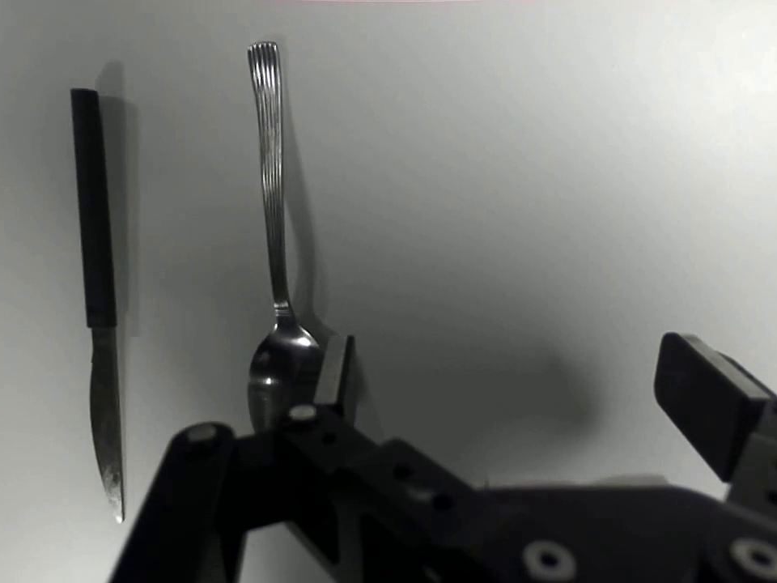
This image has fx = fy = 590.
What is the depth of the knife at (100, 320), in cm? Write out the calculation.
True span ≈ 20.9 cm
Edge pixels: (86, 89), (112, 505)
Span in pixels = √((112 - 86)² + (505 - 89)²) = 417 px
Distance from the camera = focal length × true span / span in pixels = 590 × 20.9 / 417 = 29.6 cm
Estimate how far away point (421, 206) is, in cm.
24.8
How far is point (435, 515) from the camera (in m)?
0.081
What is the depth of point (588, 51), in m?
0.223
